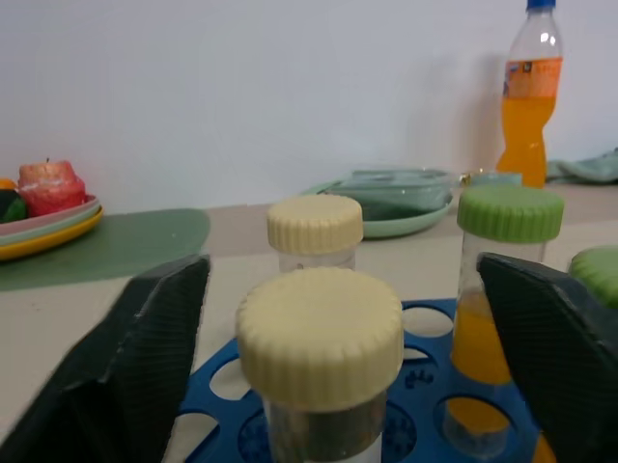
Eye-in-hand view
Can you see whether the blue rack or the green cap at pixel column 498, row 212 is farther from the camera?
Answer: the blue rack
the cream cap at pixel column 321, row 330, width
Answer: approx. 0.032 m
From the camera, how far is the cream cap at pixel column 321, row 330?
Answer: approx. 0.070 m
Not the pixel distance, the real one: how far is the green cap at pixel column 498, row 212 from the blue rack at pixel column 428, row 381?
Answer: approx. 0.075 m
